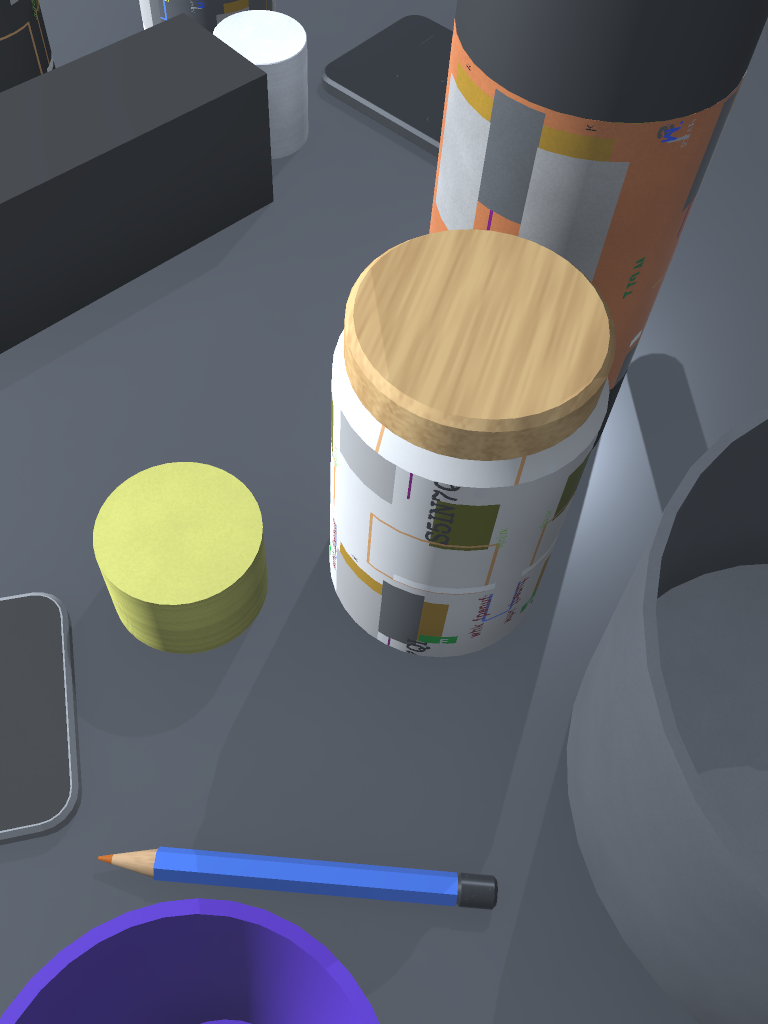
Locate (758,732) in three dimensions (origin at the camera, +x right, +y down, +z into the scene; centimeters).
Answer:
(11.7, 6.9, 30.6)

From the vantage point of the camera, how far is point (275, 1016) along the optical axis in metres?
0.242

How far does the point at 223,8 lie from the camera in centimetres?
44.7

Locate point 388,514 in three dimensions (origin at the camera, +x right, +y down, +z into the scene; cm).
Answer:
(0.1, 0.1, 25.2)

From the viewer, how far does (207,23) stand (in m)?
0.451

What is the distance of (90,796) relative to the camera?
0.946 ft

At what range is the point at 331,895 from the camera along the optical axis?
273 millimetres

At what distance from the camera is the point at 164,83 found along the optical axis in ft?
1.225

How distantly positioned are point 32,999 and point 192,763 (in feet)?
0.359

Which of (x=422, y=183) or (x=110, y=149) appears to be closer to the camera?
(x=110, y=149)

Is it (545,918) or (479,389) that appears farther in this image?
(545,918)

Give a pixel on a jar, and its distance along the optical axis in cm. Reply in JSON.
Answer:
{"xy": [460, 433], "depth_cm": 21.8}

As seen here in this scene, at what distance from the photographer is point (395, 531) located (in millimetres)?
256

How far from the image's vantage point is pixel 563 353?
228 mm

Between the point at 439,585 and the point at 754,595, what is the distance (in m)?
0.127

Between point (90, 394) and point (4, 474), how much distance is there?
4.5 centimetres

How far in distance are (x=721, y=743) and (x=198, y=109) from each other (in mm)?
291

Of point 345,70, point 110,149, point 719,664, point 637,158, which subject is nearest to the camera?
point 637,158
